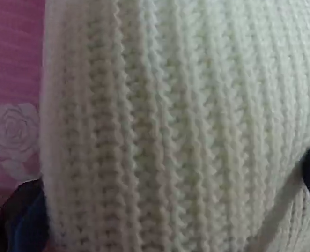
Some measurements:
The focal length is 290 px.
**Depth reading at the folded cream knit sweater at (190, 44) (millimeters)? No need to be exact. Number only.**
79

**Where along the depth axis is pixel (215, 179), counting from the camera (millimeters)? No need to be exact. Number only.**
80

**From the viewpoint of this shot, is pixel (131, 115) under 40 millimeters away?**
nope

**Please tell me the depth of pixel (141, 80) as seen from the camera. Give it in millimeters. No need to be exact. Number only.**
78

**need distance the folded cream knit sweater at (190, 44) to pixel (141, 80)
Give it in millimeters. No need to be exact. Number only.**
17

